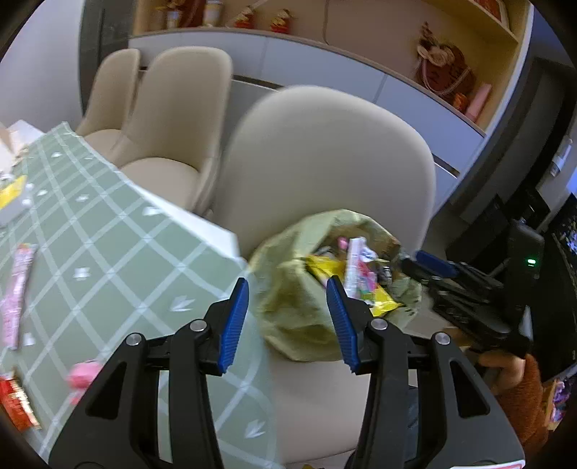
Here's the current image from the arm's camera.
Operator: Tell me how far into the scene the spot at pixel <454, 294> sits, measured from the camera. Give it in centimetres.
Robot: Roughly 15.0 centimetres.
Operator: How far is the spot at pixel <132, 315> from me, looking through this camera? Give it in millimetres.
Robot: Roughly 131 millimetres.
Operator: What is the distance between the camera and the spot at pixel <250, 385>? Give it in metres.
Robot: Roughly 0.126 metres.
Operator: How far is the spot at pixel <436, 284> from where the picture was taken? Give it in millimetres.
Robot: Roughly 171 millimetres.
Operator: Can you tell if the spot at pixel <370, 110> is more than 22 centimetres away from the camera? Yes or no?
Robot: Yes.
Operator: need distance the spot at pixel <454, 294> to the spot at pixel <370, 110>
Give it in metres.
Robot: Roughly 0.288 metres.
